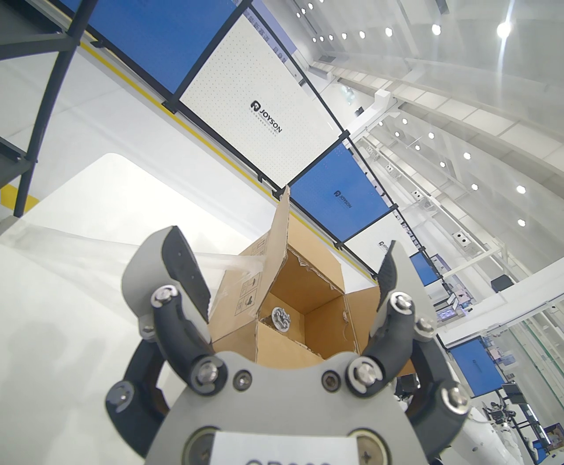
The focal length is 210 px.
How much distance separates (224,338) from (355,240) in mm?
3388

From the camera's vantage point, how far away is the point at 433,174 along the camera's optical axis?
260.29 inches

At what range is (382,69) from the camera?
6.064 meters

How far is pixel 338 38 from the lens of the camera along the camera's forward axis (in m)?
6.291

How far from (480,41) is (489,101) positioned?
1.301 m

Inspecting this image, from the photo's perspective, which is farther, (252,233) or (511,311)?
(511,311)

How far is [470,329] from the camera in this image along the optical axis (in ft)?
15.892

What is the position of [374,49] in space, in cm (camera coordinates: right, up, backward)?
(254.6, 538.9, -583.7)

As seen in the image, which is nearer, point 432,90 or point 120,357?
point 120,357

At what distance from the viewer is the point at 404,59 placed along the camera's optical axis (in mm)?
5317

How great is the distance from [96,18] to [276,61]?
153.6 centimetres

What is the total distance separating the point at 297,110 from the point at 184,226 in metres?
2.096

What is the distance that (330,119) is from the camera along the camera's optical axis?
225.9 centimetres

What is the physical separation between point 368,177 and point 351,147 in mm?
476

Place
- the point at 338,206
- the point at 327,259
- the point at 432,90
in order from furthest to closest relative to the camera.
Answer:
the point at 432,90 > the point at 338,206 > the point at 327,259

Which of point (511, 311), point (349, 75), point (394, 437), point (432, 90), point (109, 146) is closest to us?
point (394, 437)

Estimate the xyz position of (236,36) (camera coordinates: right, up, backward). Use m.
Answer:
(-0.432, 1.675, -1.705)

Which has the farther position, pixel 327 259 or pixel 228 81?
pixel 228 81

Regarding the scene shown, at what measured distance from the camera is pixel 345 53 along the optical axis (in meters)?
6.479

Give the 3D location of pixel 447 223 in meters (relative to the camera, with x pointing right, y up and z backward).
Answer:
(4.841, 0.275, -6.197)

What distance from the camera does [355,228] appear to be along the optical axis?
3.321 meters

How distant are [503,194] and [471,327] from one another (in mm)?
3512

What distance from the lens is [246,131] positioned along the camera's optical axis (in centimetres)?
223.0
